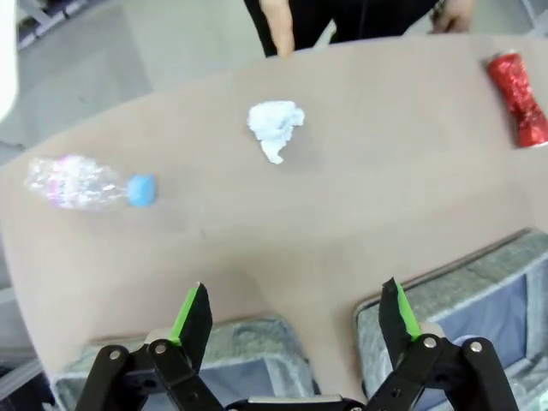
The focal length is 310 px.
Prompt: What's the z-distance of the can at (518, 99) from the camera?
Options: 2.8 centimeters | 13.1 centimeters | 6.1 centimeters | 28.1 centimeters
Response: 28.1 centimeters

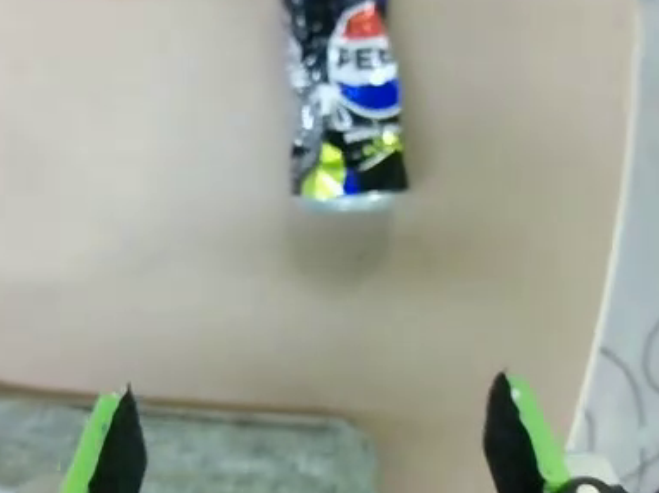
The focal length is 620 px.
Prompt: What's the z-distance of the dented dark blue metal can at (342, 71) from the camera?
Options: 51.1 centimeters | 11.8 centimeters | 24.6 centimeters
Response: 24.6 centimeters

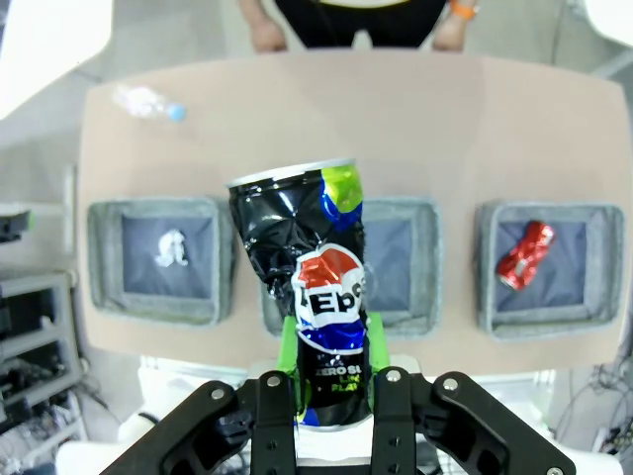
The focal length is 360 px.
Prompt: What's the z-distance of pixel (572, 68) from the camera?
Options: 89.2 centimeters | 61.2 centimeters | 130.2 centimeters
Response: 130.2 centimeters

